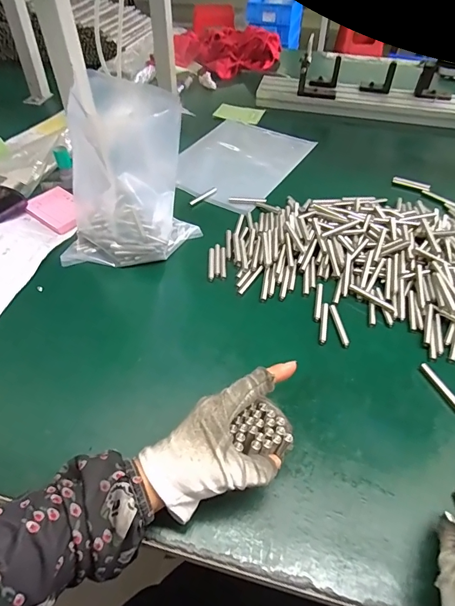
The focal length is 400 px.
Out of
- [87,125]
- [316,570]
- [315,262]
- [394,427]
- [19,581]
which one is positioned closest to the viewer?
[19,581]

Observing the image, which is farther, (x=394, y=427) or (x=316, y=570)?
(x=394, y=427)

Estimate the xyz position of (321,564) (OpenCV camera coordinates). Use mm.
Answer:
(71, 198, 305)

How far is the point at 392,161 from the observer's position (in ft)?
2.895

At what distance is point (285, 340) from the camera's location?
45.3cm

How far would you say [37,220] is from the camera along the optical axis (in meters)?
0.618

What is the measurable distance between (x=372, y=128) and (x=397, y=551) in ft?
2.715

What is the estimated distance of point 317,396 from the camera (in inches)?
15.81

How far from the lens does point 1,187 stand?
0.654m

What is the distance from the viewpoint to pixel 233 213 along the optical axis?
613 mm

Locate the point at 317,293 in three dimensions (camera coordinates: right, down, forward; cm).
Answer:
(11.1, -1.2, 49.8)

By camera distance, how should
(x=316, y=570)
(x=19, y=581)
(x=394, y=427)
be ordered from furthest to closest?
(x=394, y=427), (x=316, y=570), (x=19, y=581)

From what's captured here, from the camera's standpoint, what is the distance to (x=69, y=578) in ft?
0.917

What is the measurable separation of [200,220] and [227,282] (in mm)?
138

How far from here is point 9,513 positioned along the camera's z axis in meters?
0.271

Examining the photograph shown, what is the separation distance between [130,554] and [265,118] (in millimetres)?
830

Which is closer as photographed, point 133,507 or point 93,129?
point 133,507

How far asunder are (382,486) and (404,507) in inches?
0.86

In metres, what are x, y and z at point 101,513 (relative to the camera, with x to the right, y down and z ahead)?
(-0.087, 0.144, 0.276)

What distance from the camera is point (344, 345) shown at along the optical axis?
1.465 ft

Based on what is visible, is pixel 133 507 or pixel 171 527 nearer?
pixel 133 507

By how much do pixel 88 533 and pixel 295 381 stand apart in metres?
0.229

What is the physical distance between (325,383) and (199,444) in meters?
0.163
